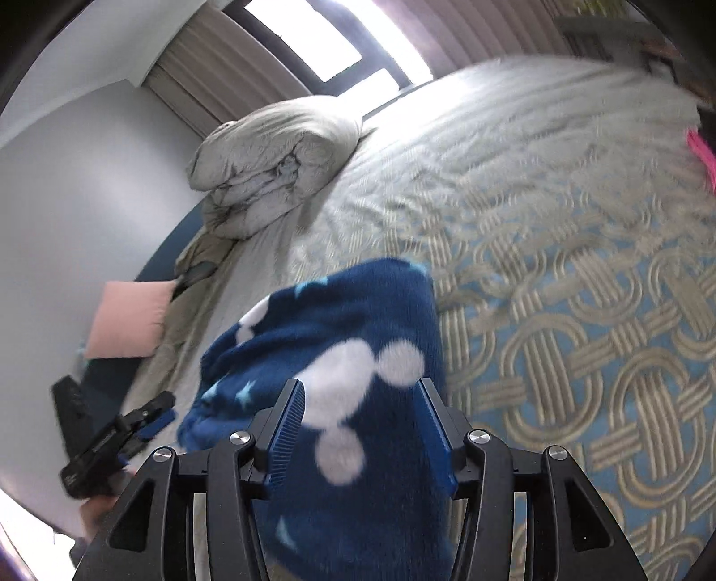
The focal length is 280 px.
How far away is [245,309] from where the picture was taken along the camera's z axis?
57.4 cm

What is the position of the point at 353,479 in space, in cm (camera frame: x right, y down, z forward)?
(-0.3, 8.3, 12.1)

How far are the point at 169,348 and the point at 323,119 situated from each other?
2.942 ft

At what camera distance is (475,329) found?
0.648 ft

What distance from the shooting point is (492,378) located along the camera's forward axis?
16.5 cm

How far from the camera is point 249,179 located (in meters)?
0.78

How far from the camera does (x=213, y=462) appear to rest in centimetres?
6.3

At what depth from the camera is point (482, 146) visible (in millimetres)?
356

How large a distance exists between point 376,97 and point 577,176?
2242 millimetres

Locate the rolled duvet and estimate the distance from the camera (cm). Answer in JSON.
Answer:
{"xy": [273, 166], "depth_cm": 72.2}

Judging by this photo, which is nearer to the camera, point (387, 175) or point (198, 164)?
point (387, 175)

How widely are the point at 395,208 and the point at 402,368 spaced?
0.32m

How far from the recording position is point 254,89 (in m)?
1.53

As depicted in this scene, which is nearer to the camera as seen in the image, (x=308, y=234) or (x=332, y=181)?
(x=308, y=234)

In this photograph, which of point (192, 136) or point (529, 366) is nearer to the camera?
point (529, 366)

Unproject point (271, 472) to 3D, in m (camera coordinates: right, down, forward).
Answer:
(-0.026, 0.047, 0.069)

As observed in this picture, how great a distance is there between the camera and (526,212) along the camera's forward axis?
22.9 cm

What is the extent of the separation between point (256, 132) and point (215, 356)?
736 mm
